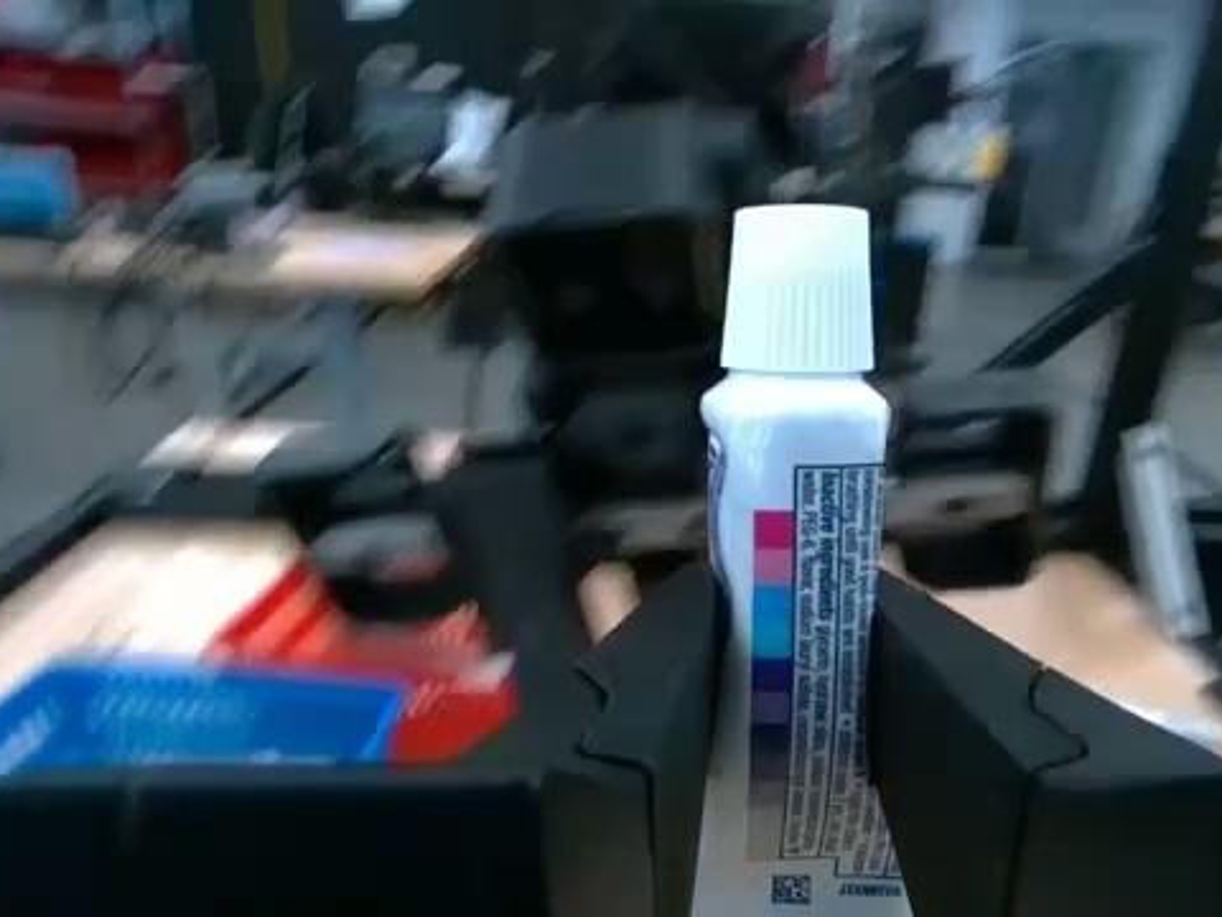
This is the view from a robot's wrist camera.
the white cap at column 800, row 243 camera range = 86mm
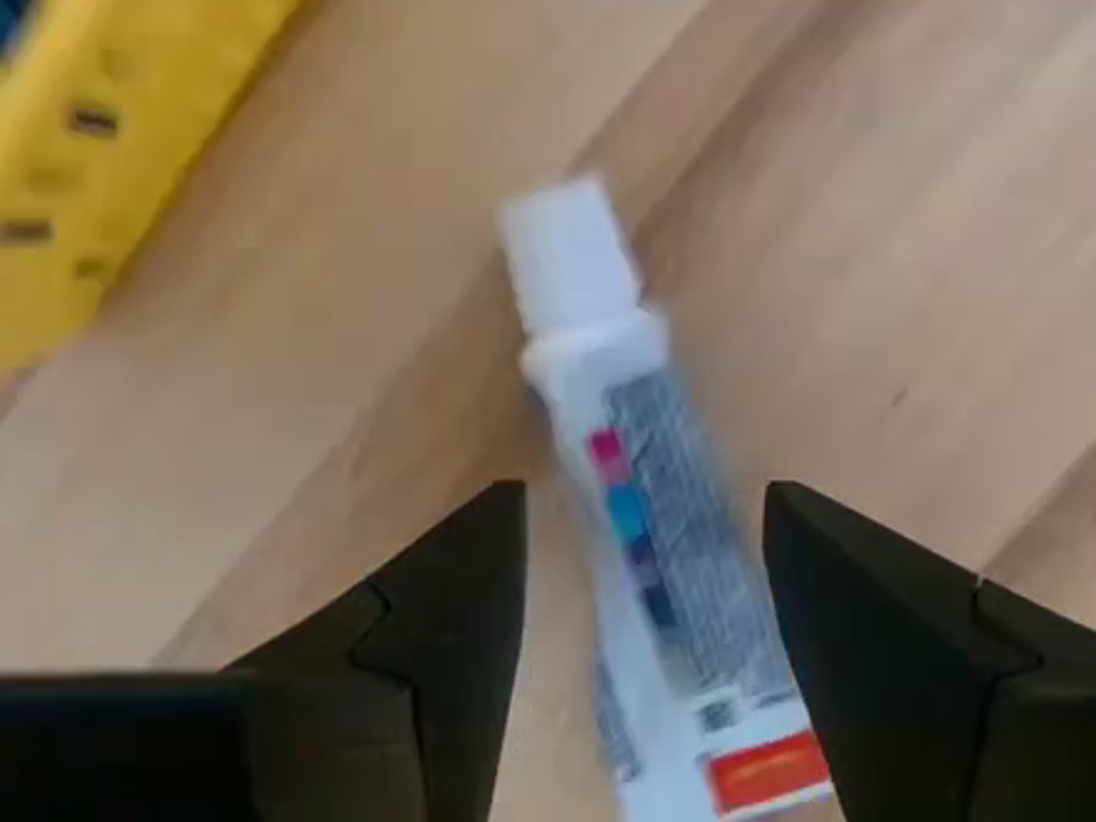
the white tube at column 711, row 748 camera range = 124mm
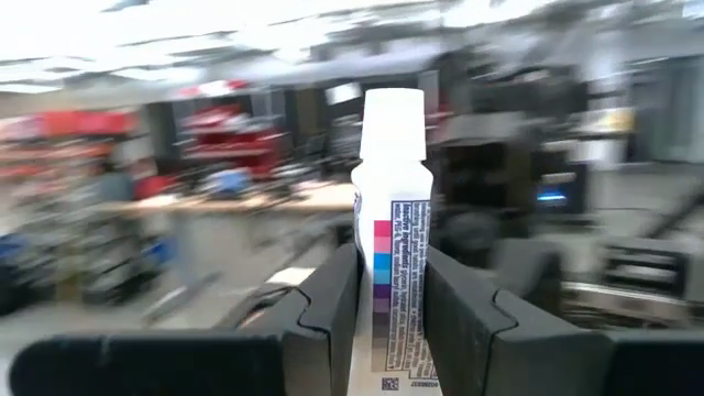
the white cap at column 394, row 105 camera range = 86mm
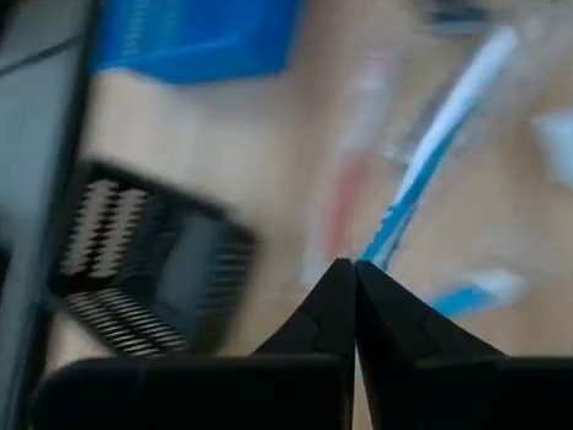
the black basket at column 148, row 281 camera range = 313mm
